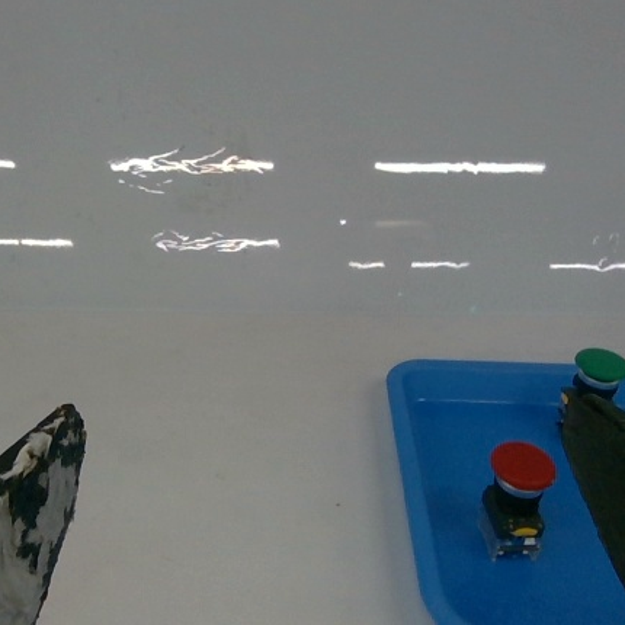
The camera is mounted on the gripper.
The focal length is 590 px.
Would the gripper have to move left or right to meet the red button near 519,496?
right
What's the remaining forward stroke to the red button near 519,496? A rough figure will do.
16 centimeters
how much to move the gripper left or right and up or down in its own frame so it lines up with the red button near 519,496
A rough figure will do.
right by 14 centimeters, down by 22 centimeters
